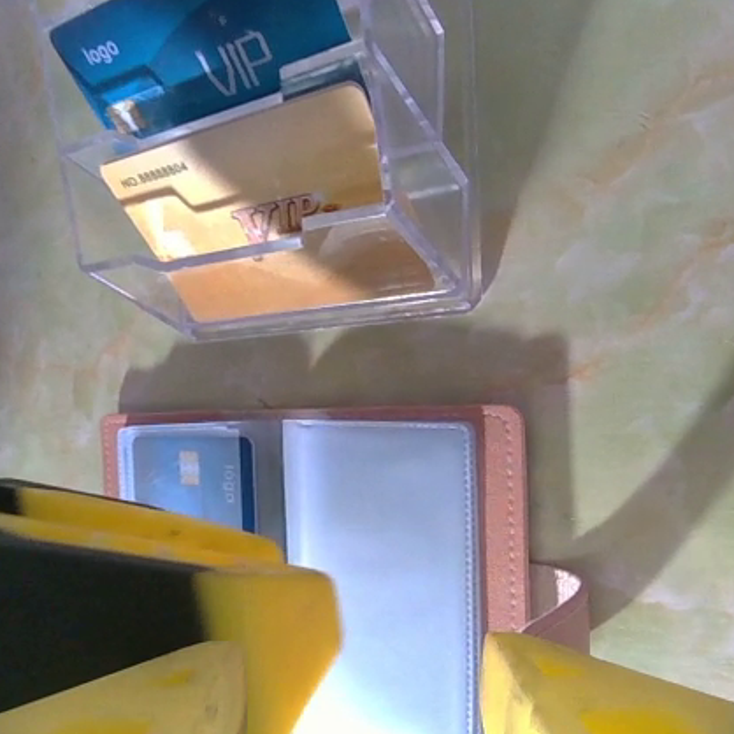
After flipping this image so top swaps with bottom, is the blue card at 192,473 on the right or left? Left
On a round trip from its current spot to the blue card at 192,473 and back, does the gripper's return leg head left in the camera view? No
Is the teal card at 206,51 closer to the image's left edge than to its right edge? Yes
